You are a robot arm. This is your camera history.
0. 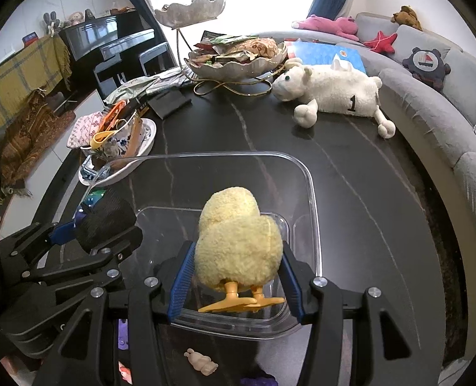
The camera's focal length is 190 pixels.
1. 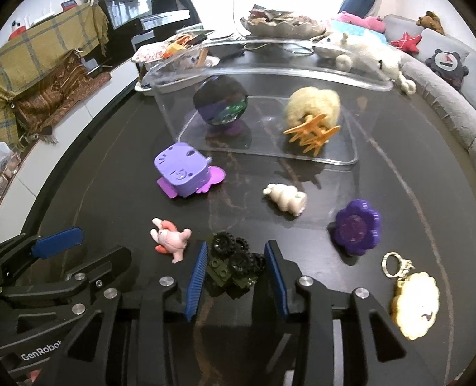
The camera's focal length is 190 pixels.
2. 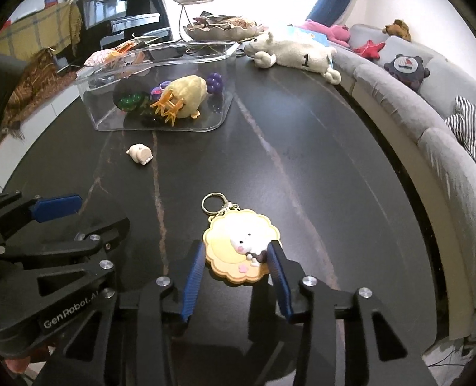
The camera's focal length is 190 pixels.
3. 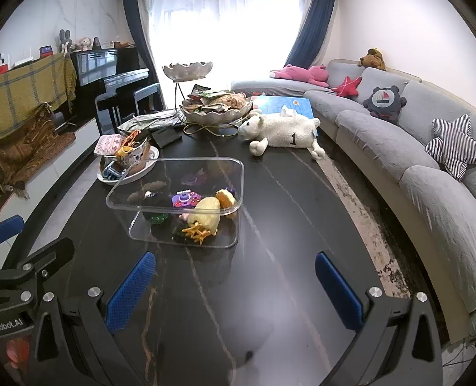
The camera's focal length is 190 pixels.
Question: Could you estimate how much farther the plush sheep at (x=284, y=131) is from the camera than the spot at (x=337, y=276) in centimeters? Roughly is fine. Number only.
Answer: 50

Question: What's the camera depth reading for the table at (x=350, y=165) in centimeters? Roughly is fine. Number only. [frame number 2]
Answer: 21

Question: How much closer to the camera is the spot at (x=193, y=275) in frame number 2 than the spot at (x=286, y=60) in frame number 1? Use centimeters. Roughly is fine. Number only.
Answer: 13

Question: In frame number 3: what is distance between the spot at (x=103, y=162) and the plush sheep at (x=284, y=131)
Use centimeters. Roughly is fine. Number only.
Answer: 58

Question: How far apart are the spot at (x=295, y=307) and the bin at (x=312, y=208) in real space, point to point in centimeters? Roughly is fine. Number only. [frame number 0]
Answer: 8

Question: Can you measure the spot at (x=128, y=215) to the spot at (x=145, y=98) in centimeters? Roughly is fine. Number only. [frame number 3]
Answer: 269

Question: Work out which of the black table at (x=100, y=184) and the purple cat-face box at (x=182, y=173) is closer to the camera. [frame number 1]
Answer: purple cat-face box

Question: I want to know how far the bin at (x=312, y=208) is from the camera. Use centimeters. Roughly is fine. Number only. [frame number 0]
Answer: 13

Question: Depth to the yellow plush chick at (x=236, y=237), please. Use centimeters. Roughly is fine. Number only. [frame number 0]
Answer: 10

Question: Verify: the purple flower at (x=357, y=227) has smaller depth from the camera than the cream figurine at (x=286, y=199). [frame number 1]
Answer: Yes.

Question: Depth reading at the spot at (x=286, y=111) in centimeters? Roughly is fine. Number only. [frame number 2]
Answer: 27

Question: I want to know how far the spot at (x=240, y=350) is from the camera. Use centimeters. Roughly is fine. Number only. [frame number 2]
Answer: 9

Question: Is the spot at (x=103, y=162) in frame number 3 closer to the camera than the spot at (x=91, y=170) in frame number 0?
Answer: No.

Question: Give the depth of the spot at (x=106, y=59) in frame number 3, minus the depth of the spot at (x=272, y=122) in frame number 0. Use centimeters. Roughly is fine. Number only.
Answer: 108

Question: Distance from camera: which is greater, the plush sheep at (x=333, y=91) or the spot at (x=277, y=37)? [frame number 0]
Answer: spot at (x=277, y=37)

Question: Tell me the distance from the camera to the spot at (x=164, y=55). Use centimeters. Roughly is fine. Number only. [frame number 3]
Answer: 202

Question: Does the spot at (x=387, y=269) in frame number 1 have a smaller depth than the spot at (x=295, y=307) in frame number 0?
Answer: No.

